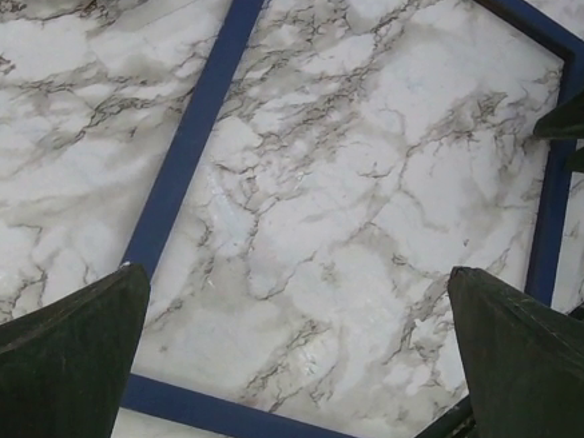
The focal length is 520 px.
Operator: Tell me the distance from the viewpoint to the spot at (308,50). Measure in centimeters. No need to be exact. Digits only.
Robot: 41
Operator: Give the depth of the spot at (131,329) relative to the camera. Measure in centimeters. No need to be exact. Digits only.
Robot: 14
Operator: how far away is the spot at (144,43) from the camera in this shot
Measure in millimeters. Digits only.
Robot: 366
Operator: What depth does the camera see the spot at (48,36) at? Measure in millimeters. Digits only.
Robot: 344
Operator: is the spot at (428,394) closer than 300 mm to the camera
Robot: no
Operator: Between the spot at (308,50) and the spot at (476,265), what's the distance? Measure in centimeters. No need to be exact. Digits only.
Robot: 23
